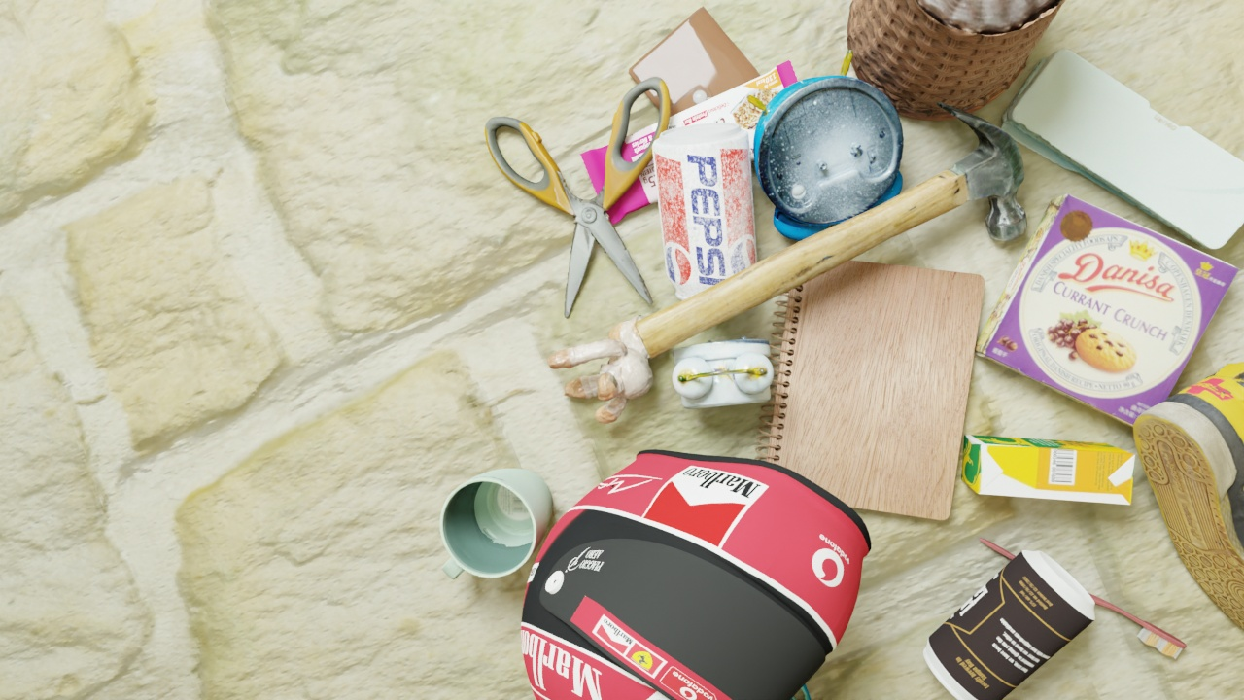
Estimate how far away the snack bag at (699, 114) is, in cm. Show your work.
Edges: (588, 174), (798, 79)
Physical size across the line of sight ≈ 19.8 cm
Apparent size = √((798 - 588)² + (174 - 79)²) = 230 px
Focal length ≈ 890 px
Depth = focal length × physical size / apparent size = 890 × 19.8 / 230 = 76.6 cm
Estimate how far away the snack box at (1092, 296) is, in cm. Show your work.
Edges: (1015, 268), (1193, 351)
Physical size across the line of sight ≈ 16.1 cm
Apparent size = √((1193 - 1015)² + (351 - 268)²) = 196 px
Depth = focal length × physical size / apparent size = 890 × 16.1 / 196 = 73.1 cm
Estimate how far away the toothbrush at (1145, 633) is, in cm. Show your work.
Edges: (979, 538), (1181, 652)
Physical size across the line of sight ≈ 19.6 cm
Apparent size = √((1181 - 979)² + (652 - 538)²) = 232 px
Depth = focal length × physical size / apparent size = 890 × 19.6 / 232 = 75.2 cm
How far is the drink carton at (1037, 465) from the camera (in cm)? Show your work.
Edges: (960, 463), (1132, 475)
Physical size across the line of sight ≈ 14.2 cm
Apparent size = √((1132 - 960)² + (475 - 463)²) = 172 px
Depth = focal length × physical size / apparent size = 890 × 14.2 / 172 = 73.5 cm
